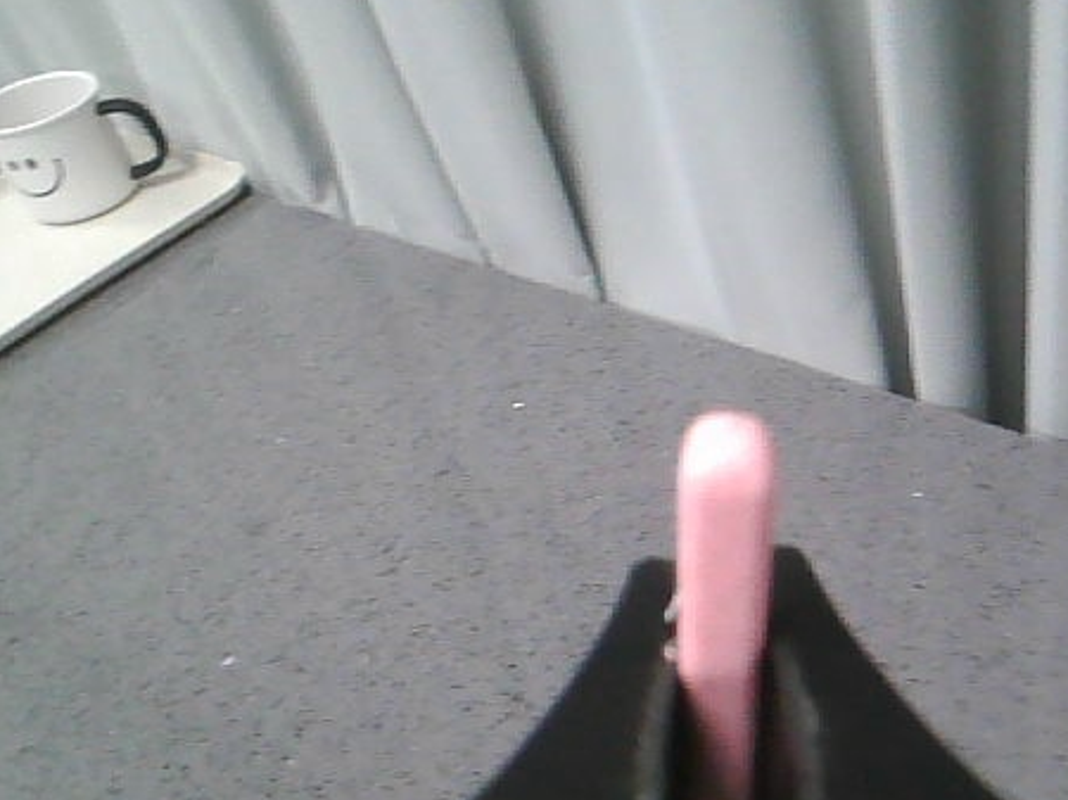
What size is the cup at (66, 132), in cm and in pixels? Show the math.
Actual span ≈ 12.3 cm
Endpoints: (25, 80), (120, 201)
Apparent span = √((120 - 25)² + (201 - 80)²) = 154 px
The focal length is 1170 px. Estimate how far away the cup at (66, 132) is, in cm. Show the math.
Depth = focal length · actual span / apparent span = 1170 · 12.3 / 154 = 93.4 cm
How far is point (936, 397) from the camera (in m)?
0.626
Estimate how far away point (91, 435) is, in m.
0.702
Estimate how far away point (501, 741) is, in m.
0.497
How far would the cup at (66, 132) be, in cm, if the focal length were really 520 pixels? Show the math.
Depth = focal length · actual span / apparent span = 520 · 12.3 / 154 = 41.5 cm
